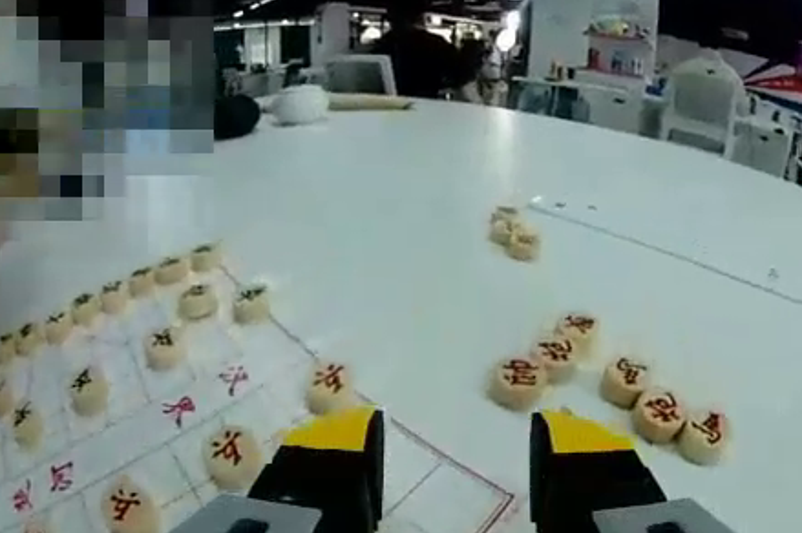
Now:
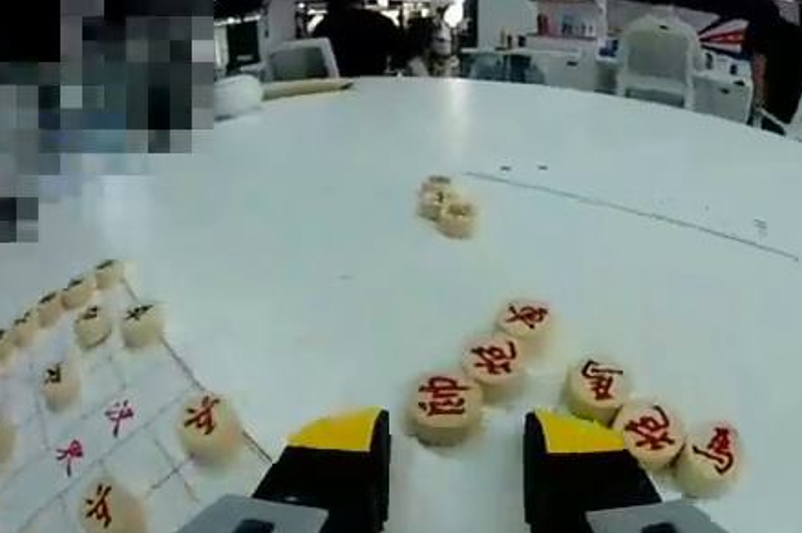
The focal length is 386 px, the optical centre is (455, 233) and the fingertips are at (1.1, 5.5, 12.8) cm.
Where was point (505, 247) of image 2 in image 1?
[563, 273]
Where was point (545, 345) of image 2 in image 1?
[592, 346]
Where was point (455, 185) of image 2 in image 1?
[521, 216]
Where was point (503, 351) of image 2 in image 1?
[562, 346]
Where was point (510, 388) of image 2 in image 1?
[565, 373]
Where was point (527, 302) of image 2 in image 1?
[580, 314]
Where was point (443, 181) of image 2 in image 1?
[510, 212]
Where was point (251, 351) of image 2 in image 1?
[358, 334]
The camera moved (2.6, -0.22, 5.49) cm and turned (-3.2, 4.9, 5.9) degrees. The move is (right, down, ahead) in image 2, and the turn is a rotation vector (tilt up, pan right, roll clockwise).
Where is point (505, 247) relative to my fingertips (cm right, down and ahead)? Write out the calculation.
Match in image 1: (563, 273)
Lens distortion: too large to triangulate
Depth by eye ~ 22.9 cm
Right of the camera = (x - centre x) * depth / focal length = (505 - 455) * 22.9 / 386 = 3.0 cm
Down from the camera = (y - centre y) * depth / focal length = (247 - 233) * 22.9 / 386 = 0.8 cm
From the fingertips = (right, down, depth) - fingertips = (3.0, 0.8, 22.9) - (1.1, 5.5, 12.8) = (1.9, -4.7, 10.1) cm
Would closing now pinch that exact spot? no
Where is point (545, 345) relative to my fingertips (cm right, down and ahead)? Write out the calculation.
Match in image 1: (592, 346)
Lens distortion: too large to triangulate
Depth by eye ~ 15.3 cm
Right of the camera ~ 3.7 cm
Down from the camera ~ 4.7 cm
From the fingertips = (right, down, depth) - fingertips = (3.7, 4.7, 15.3) - (1.1, 5.5, 12.8) = (2.6, -0.8, 2.5) cm
Would closing now pinch that exact spot? no
